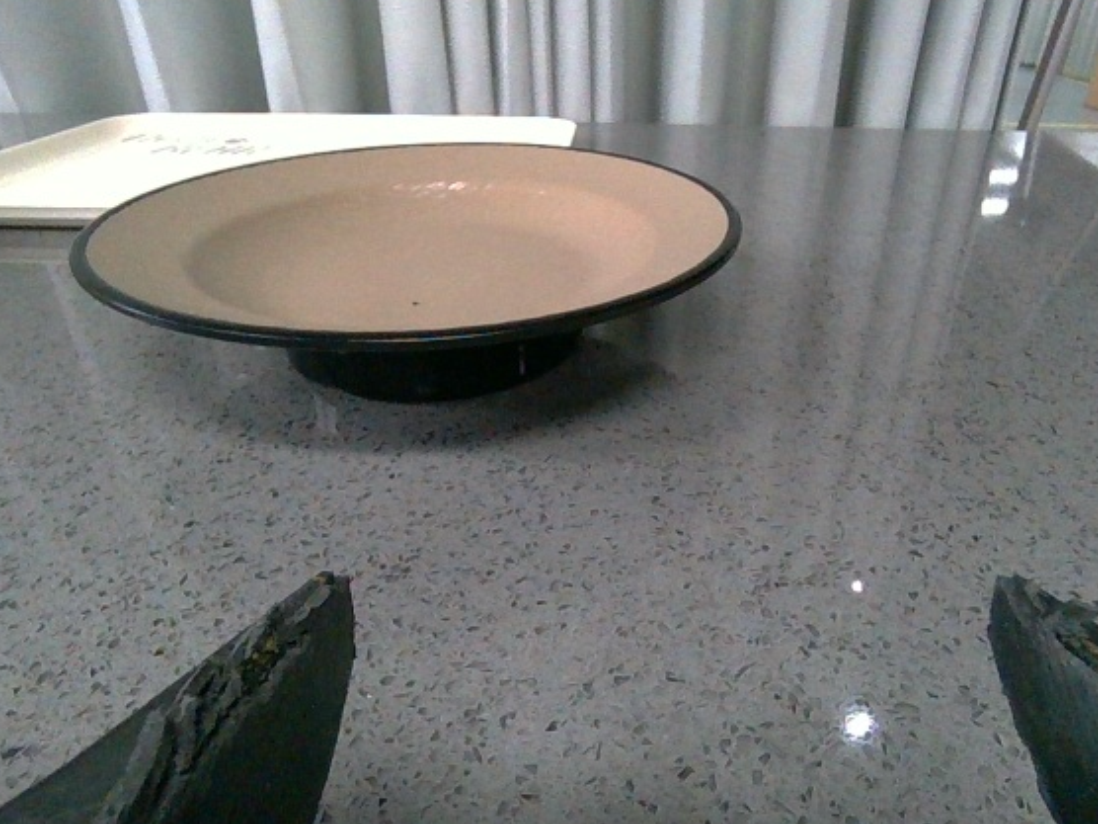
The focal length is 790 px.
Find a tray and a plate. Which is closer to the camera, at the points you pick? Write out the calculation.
Tray: pixel (78, 164), depth ~ 54.9 cm
Plate: pixel (405, 236), depth ~ 34.0 cm
Comparison: 34.0 < 54.9
Closer to the camera: plate
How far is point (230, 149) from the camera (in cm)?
58.3
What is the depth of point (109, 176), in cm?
51.9
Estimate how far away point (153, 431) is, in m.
0.242
